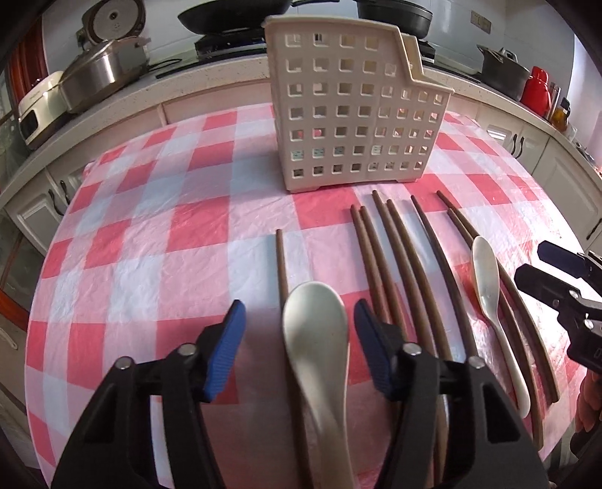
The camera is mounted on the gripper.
1. Which of these is closer to the viewer: pixel 128,102 or pixel 201,249?
pixel 201,249
2. Pixel 169,371 or pixel 371,238: which one is farther away from the camera?
pixel 371,238
3. Find the distance between pixel 128,102 and pixel 371,238.
442 millimeters
4. Compute the depth of pixel 369,180 in camera coordinates.
205 millimeters
5. Tell me the distance from the camera to pixel 360,67.
117 millimeters
6. What's the camera depth reading for pixel 177,189?
219 millimeters
